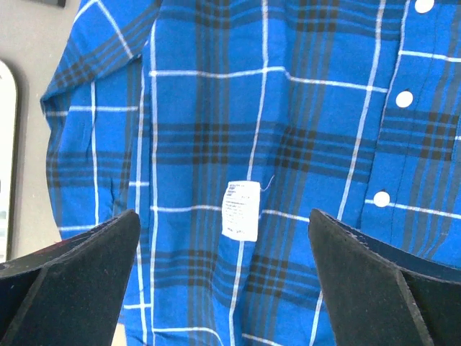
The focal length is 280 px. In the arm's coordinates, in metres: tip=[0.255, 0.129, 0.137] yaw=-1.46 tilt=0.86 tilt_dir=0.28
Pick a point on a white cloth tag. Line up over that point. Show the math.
White cloth tag: pixel (240, 201)
Going straight down, the gripper lands at: (246, 196)
Gap right in the picture ≈ -0.005 m
Gap up in the picture ≈ -0.006 m
Picture right, in the arm's axes = (cos(yaw), sin(yaw)) = (cos(-1.46), sin(-1.46)) = (0.111, -0.994)
Picture up, in the arm's axes = (-sin(yaw), cos(yaw)) = (0.994, 0.111)
Move = gap right × picture right + gap up × picture up = -0.005 × (0.111, -0.994) + (-0.006) × (0.994, 0.111) = (-0.007, 0.004) m
Target = tip + move = (0.255, 0.129) + (-0.007, 0.004) = (0.248, 0.133) m
Length of the move = √((-0.007)² + 0.004²) = 0.008 m
Lined up to begin with (within 0.02 m)? 0.008 < 0.02, so yes
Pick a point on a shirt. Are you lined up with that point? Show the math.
Shirt: pixel (324, 102)
Going straight down, the gripper lands at: (246, 196)
Gap right in the picture ≈ 0.066 m
Gap up in the picture ≈ 0.081 m
Picture right, in the arm's axes = (cos(yaw), sin(yaw)) = (cos(-1.46), sin(-1.46)) = (0.111, -0.994)
Picture up, in the arm's axes = (-sin(yaw), cos(yaw)) = (0.994, 0.111)
Move = gap right × picture right + gap up × picture up = 0.066 × (0.111, -0.994) + 0.081 × (0.994, 0.111) = (0.088, -0.057) m
Target = tip + move = (0.255, 0.129) + (0.088, -0.057) = (0.343, 0.072) m
Length of the move = √(0.088² + (-0.057)²) = 0.105 m
Lined up (within 0.02 m)? 0.105 ≥ 0.02, so no
